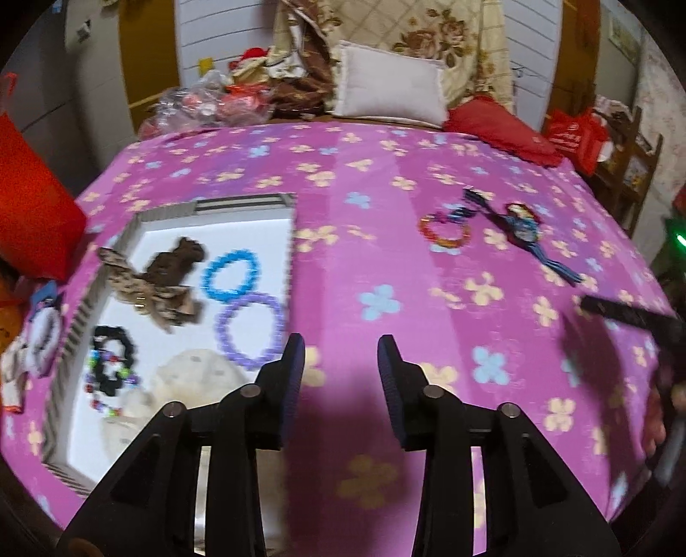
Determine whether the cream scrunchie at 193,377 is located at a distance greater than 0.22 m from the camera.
No

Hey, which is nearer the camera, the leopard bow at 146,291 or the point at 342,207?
leopard bow at 146,291

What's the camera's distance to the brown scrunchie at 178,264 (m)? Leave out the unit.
0.230

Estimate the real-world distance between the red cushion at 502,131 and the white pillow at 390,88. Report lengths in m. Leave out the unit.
0.404

